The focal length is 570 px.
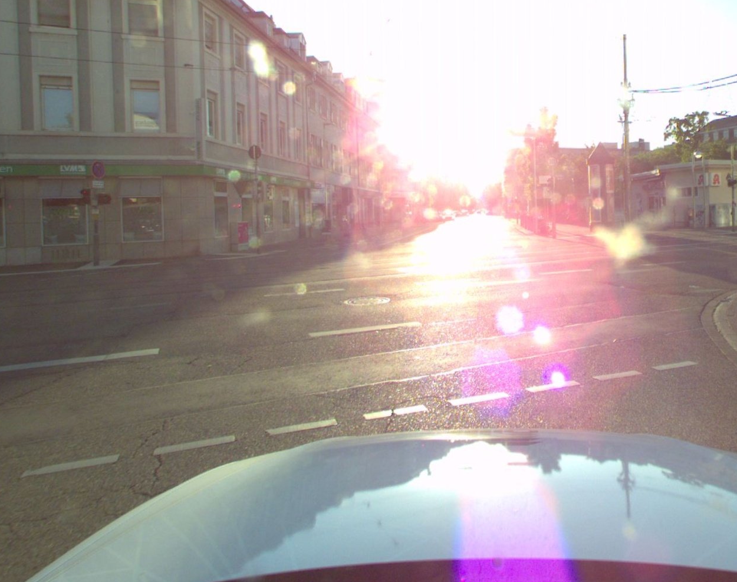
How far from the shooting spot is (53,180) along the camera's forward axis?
23794 millimetres

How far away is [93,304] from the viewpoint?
11.5m

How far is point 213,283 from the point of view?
45.9 feet

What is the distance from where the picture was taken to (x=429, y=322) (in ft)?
25.7

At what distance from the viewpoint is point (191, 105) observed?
24425 mm

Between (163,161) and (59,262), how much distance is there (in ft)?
16.8

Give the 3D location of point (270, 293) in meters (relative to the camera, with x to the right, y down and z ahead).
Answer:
(-1.70, 0.00, 11.49)

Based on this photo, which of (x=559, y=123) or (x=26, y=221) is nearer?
(x=26, y=221)

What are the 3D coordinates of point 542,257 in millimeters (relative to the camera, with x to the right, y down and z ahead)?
(5169, -927, 16132)

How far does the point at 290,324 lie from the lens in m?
8.24

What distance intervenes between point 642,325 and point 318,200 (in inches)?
1410

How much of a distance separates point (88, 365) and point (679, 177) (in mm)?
35490

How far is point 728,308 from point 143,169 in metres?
21.9

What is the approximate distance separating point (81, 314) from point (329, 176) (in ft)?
115

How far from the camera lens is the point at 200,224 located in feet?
82.8

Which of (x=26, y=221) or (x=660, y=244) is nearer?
(x=660, y=244)

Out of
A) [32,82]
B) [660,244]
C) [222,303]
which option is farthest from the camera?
[32,82]

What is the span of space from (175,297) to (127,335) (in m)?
3.38

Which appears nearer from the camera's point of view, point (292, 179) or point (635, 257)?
point (635, 257)

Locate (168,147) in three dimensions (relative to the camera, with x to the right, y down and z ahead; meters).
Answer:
(-7.70, -5.81, 24.51)

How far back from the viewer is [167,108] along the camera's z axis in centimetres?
2430

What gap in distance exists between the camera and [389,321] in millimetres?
8204

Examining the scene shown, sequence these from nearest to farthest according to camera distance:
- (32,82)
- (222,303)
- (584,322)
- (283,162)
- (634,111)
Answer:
1. (584,322)
2. (222,303)
3. (32,82)
4. (634,111)
5. (283,162)
